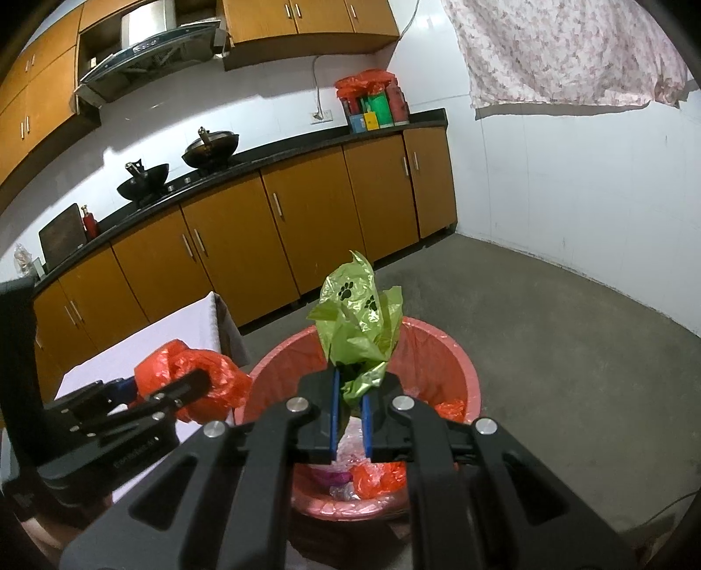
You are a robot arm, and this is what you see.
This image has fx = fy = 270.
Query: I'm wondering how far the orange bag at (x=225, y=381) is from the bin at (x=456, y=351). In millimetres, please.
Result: 243
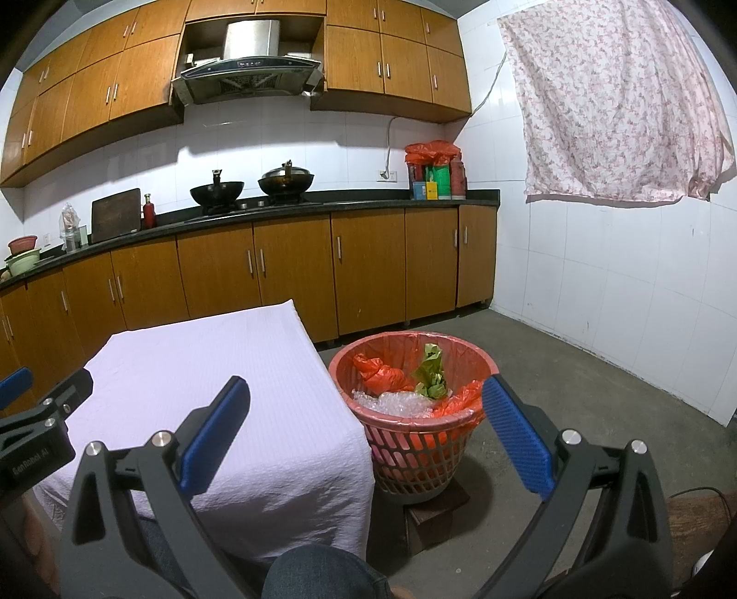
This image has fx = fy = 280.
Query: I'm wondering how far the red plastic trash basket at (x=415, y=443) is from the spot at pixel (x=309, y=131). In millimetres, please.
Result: 1916
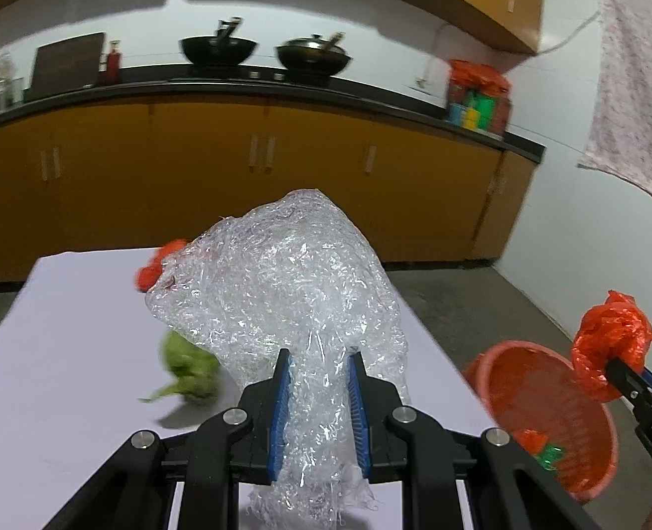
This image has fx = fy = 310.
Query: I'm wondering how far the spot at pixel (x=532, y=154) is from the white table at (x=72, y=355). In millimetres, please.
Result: 1992
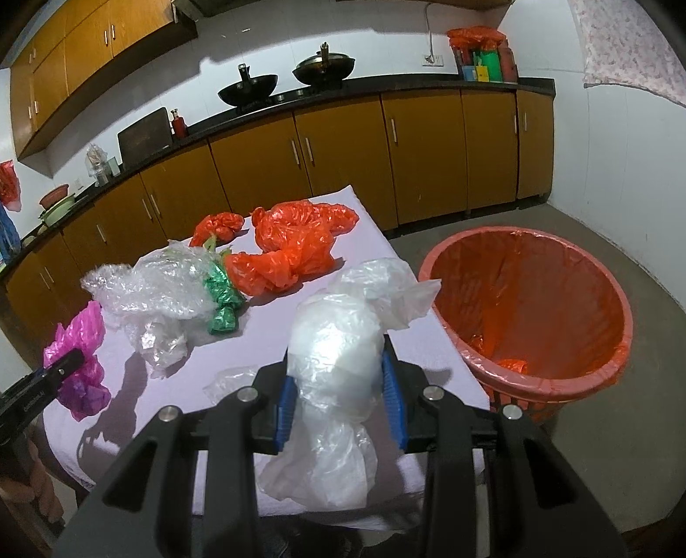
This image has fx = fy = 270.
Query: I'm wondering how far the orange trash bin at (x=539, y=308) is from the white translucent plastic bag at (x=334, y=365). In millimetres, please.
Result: 409
